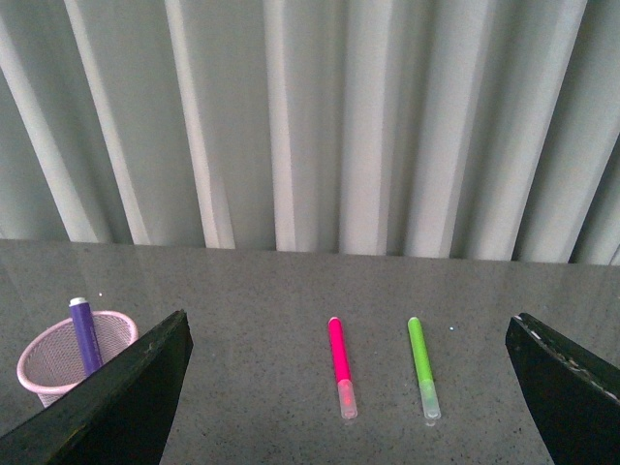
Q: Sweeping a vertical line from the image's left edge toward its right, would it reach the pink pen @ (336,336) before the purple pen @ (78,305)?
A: no
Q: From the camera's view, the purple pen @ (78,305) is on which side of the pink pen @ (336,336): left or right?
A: left
